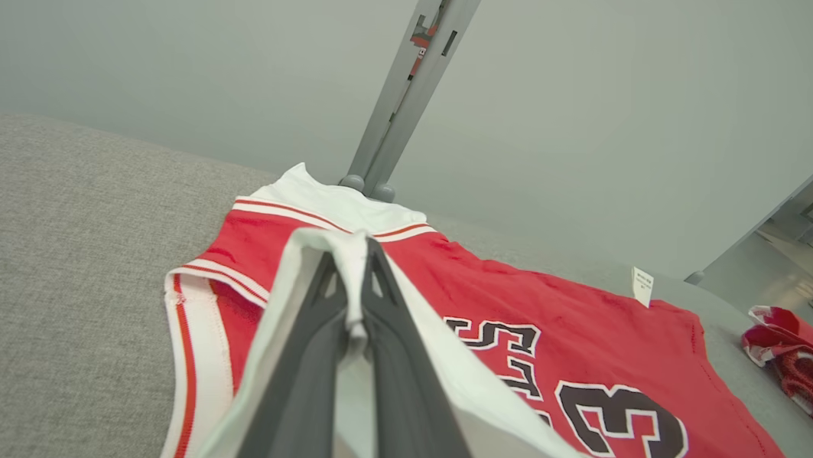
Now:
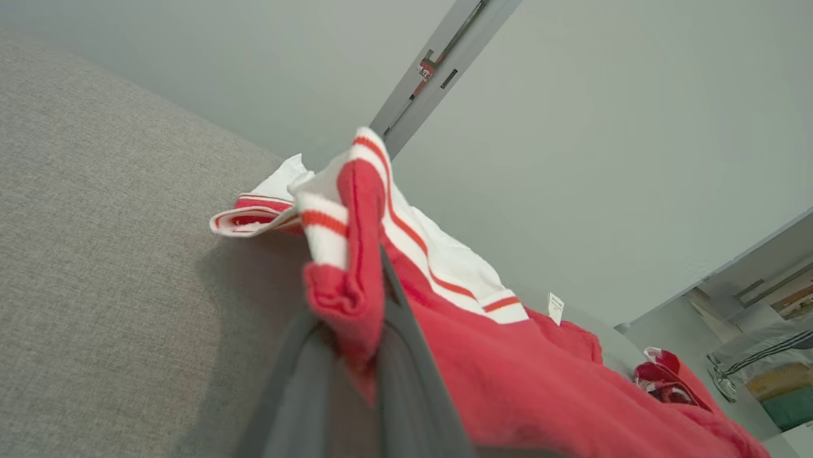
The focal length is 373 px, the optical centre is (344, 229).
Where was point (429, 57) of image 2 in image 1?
[421, 23]
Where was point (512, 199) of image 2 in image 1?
[546, 162]
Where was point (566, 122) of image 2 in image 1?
[593, 62]
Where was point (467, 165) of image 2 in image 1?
[489, 135]
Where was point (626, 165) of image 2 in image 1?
[671, 97]
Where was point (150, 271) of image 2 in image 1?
[94, 375]
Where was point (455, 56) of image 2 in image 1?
[451, 15]
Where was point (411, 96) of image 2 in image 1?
[408, 77]
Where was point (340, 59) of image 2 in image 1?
[322, 49]
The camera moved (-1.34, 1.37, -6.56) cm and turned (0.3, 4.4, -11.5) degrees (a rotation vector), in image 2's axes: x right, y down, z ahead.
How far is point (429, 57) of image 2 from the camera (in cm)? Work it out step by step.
Same point in image 1: (421, 23)
Lens distortion: small
Corrected for the turn = (421, 23) rotated by (-0.3, -4.4, 11.5) degrees = (430, 45)
Disparity in y = 45 - 57 = -12 px
Pixels from centre = 45 - 229 = -184 px
Depth = (focal length * move down - pixels from centre * move ahead) / disparity = (373 * 1.37 - (-184) * (-6.56)) / (-12) = (511.01 - 1207.04) / (-12) = -696.03 / (-12) = 58.0 cm
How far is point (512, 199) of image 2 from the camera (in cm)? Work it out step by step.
Same point in image 1: (546, 162)
Lens distortion: small
Corrected for the turn = (546, 162) rotated by (-0.3, -4.4, 11.5) degrees = (519, 204)
Disparity in x = 519 - 512 = 7 px, too small to triangulate
Depth by eye ~ 76.7 cm
